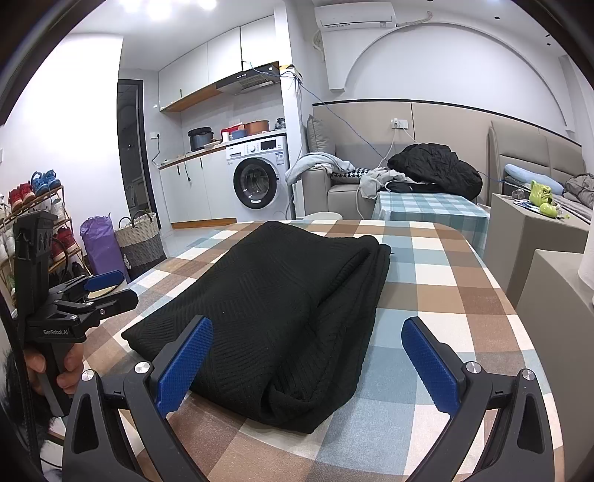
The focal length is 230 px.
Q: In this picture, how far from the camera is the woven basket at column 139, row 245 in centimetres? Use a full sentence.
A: The scene depth at the woven basket at column 139, row 245 is 138 centimetres.
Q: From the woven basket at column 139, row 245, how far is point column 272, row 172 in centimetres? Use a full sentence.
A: The estimated distance from point column 272, row 172 to the woven basket at column 139, row 245 is 136 centimetres.
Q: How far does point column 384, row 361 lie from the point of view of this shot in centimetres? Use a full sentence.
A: The distance between the lens and point column 384, row 361 is 19 centimetres.
